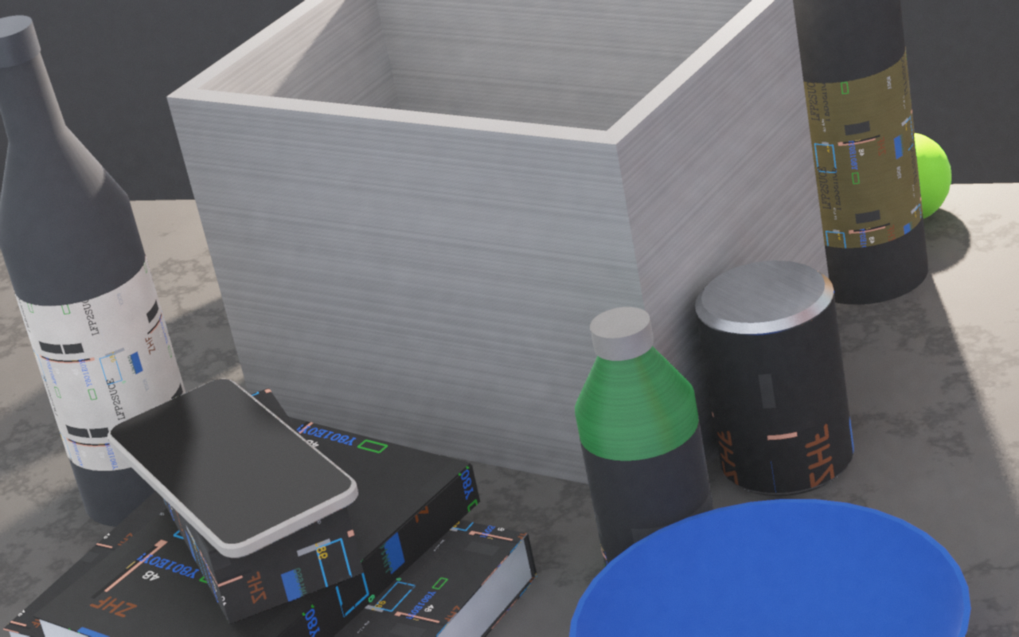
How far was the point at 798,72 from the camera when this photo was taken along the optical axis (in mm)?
1339

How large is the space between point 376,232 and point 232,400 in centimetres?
13.0

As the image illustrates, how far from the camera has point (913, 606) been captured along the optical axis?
3.711 feet

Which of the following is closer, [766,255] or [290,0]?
[766,255]

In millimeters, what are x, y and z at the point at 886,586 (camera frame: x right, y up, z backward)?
(185, -131, -1149)

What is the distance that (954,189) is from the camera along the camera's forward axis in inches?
60.62

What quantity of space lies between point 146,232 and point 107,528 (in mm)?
388

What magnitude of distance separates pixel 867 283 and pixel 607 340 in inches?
12.87

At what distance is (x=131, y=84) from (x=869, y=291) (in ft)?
9.037

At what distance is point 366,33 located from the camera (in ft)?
4.819

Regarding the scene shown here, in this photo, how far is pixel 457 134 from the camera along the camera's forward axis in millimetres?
1234

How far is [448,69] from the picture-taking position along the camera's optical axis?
147.0 cm

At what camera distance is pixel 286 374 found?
1409 millimetres

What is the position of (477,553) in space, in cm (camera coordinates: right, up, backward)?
(-1.7, -12.3, -122.5)

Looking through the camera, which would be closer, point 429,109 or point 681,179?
point 681,179

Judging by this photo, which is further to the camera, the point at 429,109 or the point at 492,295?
the point at 429,109

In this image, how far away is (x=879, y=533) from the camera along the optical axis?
115.5 cm
